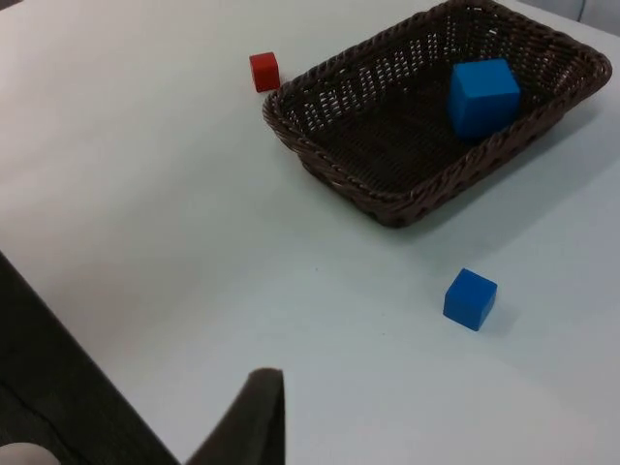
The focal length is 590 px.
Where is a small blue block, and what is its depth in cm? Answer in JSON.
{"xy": [470, 298], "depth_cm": 42.8}
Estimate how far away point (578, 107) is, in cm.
60.2
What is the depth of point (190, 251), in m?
0.52
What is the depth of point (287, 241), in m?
0.52
